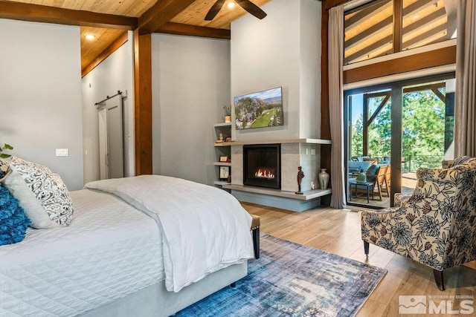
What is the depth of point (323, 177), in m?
4.609
